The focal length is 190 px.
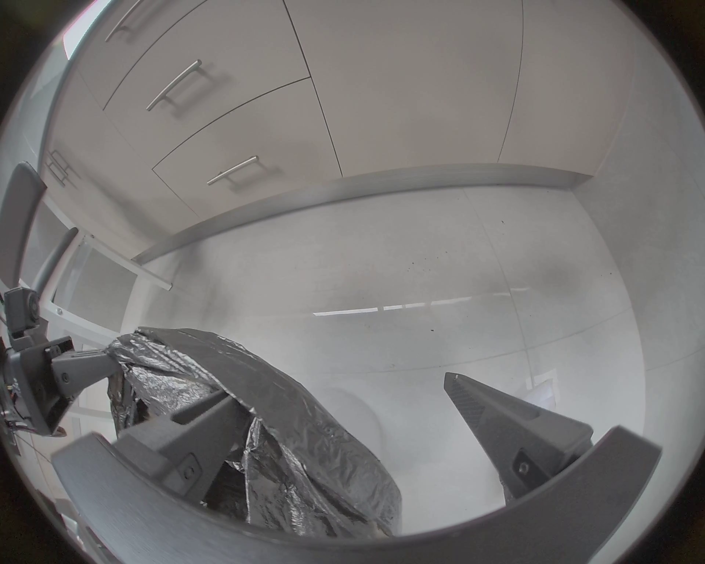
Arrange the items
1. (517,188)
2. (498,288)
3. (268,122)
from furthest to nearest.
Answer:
(517,188) > (498,288) > (268,122)

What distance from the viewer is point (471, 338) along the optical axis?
1.024 ft

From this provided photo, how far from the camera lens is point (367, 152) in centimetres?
35.4

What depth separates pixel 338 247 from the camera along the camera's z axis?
463 mm

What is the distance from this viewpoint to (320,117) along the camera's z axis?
28.1 cm

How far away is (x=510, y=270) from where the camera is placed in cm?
34.6

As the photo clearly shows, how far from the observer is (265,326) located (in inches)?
16.14

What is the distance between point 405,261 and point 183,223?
0.688m

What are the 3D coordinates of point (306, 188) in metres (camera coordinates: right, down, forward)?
(-0.122, -0.254, 0.474)

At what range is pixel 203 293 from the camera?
19.90 inches

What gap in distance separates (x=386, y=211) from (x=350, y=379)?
408 mm

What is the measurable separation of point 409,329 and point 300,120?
0.447m

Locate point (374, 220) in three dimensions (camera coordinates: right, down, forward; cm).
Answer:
(5.7, -15.9, 47.6)

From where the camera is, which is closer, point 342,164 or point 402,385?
point 402,385

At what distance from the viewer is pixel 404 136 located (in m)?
0.317

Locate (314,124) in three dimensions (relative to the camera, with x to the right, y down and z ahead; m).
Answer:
(-0.072, -0.300, 0.293)

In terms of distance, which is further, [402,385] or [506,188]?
[506,188]

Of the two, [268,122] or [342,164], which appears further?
[342,164]

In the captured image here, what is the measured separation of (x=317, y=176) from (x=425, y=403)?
0.515 m

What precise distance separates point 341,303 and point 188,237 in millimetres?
720

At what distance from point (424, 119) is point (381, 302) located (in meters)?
0.374

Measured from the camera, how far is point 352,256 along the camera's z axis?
1.451 ft

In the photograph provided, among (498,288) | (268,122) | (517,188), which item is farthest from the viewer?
(517,188)
